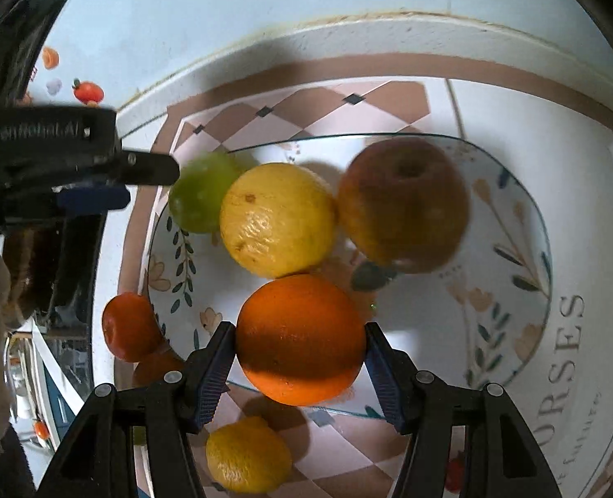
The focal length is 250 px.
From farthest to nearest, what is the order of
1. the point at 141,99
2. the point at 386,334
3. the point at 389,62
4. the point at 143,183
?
1. the point at 141,99
2. the point at 389,62
3. the point at 386,334
4. the point at 143,183

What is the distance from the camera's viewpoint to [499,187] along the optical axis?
0.109m

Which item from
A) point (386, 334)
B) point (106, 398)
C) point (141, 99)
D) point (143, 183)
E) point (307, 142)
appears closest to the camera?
point (106, 398)

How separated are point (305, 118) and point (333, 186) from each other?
0.079 meters

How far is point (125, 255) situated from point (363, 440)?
294 millimetres

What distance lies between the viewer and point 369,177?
95 millimetres

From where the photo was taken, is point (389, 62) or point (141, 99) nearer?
point (389, 62)

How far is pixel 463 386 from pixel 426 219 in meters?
0.090

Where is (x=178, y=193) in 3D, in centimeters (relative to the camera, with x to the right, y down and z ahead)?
(-7.7, -3.4, 13.8)

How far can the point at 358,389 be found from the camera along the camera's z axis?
11.9 cm

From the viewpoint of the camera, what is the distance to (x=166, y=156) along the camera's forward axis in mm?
118

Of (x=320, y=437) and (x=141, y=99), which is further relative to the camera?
(x=141, y=99)

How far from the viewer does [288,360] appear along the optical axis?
0.092 meters

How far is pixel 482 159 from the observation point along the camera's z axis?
0.112m

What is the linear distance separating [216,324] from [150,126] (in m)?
0.308

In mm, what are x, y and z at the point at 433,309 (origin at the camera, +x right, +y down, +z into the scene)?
(70, 33, 125)

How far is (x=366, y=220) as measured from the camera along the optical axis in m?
0.098

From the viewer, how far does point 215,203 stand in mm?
142

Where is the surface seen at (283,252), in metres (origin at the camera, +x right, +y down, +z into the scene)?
(-0.010, 0.002, 0.110)

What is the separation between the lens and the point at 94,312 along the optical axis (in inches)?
10.02

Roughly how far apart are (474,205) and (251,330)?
0.449ft

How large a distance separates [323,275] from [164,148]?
24.5 cm
